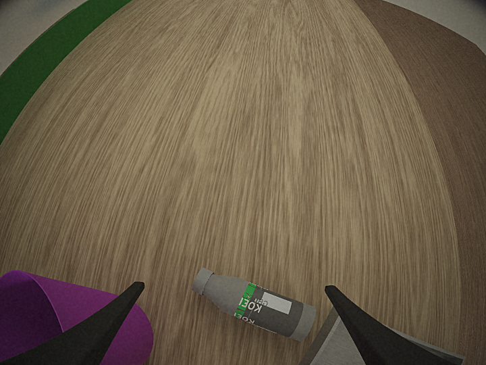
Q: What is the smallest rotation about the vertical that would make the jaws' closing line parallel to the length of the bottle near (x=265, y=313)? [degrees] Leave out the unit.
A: 24
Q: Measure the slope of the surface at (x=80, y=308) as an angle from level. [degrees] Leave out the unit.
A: 90
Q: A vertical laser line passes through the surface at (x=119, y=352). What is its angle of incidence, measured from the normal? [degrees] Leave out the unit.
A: 89
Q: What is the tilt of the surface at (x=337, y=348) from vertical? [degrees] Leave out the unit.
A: 90
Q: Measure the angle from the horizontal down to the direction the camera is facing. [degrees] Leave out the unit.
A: 62
